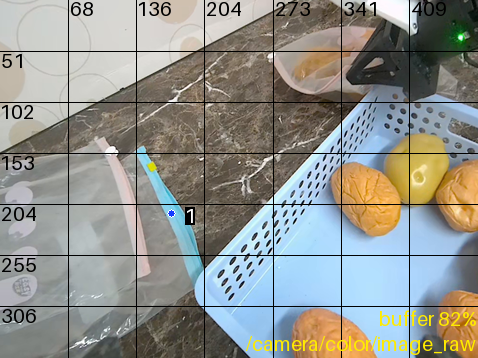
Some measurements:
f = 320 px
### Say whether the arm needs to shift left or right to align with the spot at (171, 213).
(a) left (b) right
a

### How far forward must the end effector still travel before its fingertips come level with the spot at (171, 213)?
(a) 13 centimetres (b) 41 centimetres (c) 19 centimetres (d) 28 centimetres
d

